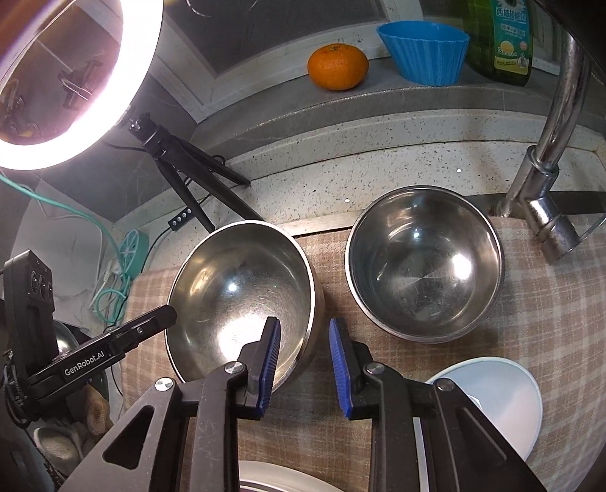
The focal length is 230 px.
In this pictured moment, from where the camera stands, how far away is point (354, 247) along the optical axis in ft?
0.518

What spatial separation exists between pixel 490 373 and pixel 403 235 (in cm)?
11.9

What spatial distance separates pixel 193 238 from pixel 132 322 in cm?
24.1

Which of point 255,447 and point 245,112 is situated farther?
point 245,112

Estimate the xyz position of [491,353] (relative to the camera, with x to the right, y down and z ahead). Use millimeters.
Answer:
(153, 74, 134)

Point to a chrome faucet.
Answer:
(549, 182)

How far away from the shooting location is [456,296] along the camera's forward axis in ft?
0.476

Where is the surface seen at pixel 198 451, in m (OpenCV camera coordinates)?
(-0.026, 0.047, 0.040)

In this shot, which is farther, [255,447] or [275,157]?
[275,157]

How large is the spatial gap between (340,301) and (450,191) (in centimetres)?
12.9

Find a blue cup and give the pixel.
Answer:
(424, 53)

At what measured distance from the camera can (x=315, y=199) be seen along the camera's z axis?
11.49 inches

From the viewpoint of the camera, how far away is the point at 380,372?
0.075 m

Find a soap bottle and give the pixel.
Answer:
(504, 42)

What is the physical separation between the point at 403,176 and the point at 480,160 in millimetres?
117

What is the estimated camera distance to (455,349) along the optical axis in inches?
5.85

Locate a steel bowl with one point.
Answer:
(242,288)

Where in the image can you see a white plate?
[504,397]

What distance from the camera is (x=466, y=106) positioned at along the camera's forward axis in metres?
0.192

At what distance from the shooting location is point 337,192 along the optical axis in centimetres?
28.3

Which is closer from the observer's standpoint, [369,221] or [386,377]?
[386,377]

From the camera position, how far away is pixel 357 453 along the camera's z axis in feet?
0.474
